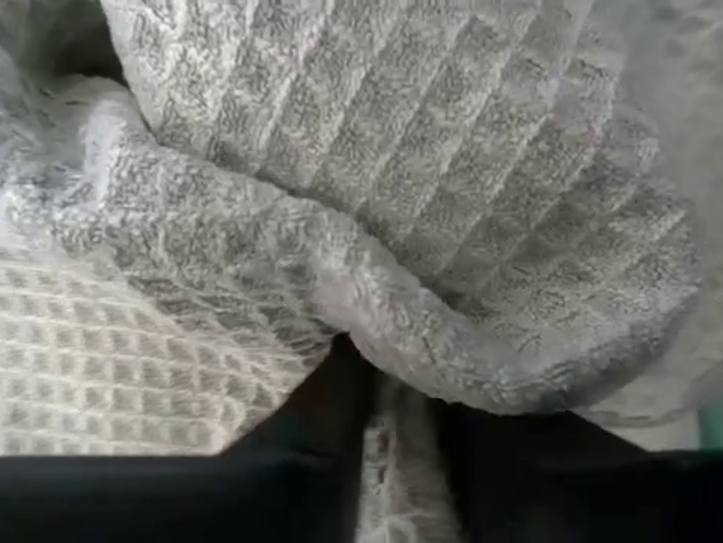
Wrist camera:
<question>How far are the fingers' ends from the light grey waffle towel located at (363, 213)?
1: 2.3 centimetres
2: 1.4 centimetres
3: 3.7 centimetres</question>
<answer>3</answer>
